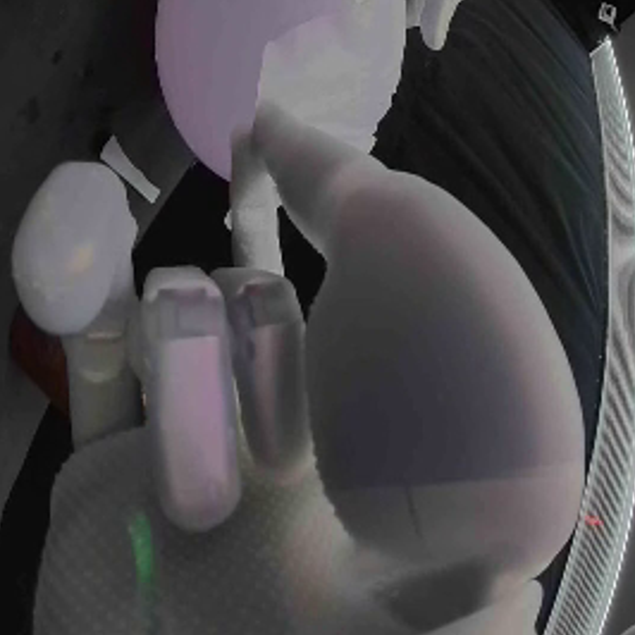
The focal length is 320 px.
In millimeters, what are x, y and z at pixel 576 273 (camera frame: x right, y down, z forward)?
(1093, -97, 1106)

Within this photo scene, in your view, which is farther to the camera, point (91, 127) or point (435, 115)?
point (435, 115)

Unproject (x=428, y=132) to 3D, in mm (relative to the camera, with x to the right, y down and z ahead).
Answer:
(351, -449, 891)

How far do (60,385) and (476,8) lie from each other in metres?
1.726

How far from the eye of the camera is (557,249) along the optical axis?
107.0 cm

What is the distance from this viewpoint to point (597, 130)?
1374 mm

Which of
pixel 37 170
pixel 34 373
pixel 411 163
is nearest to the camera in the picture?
pixel 37 170

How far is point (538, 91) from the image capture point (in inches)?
45.51

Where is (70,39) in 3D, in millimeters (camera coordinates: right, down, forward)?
(-130, -108, 109)

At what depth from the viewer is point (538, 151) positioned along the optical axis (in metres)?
1.090

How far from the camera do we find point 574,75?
135.2 cm

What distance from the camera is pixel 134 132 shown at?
219 millimetres

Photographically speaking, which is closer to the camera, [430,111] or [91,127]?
[91,127]

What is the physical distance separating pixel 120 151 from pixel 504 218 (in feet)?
3.663

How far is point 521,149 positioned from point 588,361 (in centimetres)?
76.8

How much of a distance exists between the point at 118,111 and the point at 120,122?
0.040 ft

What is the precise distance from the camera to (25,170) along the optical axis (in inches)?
5.12

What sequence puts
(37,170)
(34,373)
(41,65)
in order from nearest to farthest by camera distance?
(41,65) < (37,170) < (34,373)

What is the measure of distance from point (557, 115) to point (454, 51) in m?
0.702

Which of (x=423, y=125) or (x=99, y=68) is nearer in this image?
(x=99, y=68)

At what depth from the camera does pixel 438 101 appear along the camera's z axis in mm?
918

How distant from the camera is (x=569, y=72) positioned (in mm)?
1332

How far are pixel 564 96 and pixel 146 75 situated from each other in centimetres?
197.5
